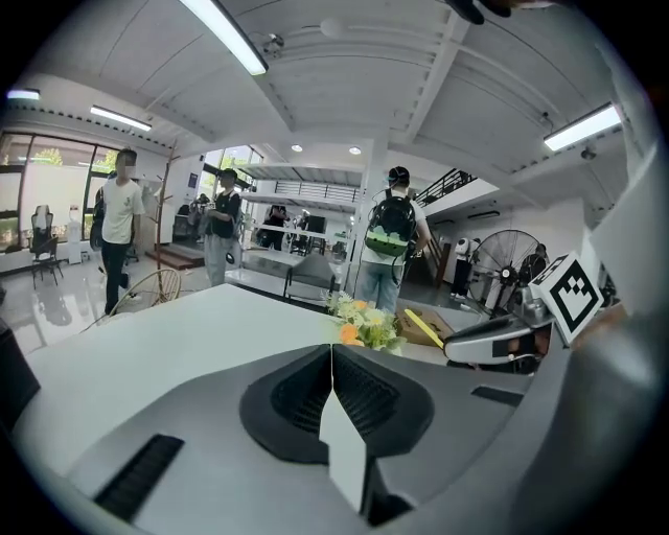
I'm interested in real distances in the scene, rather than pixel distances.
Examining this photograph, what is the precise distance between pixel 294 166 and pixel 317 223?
2.213m

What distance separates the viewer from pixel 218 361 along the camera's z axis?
0.220 m

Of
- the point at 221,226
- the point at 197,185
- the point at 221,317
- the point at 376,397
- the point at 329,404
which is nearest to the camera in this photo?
the point at 376,397

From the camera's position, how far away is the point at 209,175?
4.257 m

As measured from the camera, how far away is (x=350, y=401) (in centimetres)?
7.8

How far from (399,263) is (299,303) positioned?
1552 mm

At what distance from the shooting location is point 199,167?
3641 millimetres

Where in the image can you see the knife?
(423, 327)

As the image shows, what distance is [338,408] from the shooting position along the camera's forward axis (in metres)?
0.187

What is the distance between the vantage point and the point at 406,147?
76.54 inches

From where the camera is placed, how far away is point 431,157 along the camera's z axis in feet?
6.326

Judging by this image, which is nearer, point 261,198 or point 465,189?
point 261,198

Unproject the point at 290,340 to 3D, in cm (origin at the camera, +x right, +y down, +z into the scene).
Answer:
(-9.3, 16.0, 32.7)

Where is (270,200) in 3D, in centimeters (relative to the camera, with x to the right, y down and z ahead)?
(-92.1, -101.9, 215.1)

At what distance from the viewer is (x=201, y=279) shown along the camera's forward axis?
233.2 cm

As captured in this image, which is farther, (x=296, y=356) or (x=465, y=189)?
(x=465, y=189)

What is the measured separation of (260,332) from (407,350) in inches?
71.66

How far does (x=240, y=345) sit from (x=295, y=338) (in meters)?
0.119
